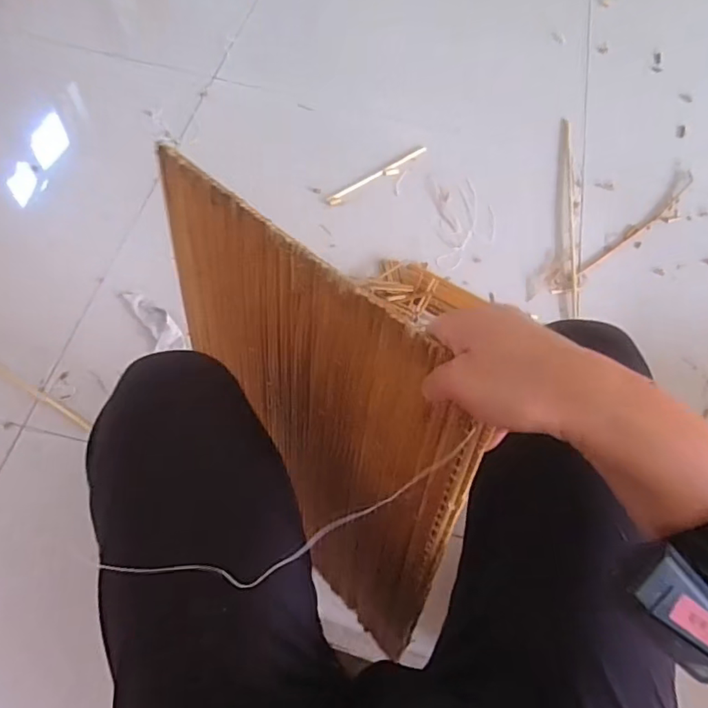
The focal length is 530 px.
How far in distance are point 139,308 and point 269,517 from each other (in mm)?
575

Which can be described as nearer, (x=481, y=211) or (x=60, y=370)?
(x=60, y=370)

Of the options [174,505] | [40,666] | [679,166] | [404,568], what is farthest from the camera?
[679,166]

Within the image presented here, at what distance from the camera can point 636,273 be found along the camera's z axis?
97.1cm

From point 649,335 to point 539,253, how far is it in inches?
9.33

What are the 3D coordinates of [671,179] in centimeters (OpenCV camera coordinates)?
(64.9, -35.6, 109.2)

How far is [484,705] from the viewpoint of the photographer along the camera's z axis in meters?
0.401

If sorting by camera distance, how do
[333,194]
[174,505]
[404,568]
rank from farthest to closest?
[333,194], [404,568], [174,505]

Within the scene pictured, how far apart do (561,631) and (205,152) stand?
962mm

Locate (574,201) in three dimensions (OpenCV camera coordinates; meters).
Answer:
(0.435, -0.302, 1.055)

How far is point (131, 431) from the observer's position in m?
0.395

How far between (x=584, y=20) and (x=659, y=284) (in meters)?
0.758

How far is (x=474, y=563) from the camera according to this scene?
17.48 inches

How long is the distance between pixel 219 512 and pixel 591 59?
1.345 metres

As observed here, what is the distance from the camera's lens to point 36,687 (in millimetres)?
670

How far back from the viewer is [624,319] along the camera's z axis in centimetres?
92.1

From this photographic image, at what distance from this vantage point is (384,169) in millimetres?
1048

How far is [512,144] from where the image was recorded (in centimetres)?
112.6

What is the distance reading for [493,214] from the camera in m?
1.024

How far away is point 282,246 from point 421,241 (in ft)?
2.021

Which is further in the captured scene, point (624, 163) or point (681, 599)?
point (624, 163)

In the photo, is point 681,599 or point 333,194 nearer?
point 681,599

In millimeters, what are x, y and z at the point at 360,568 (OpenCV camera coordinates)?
(7, 217, 542)
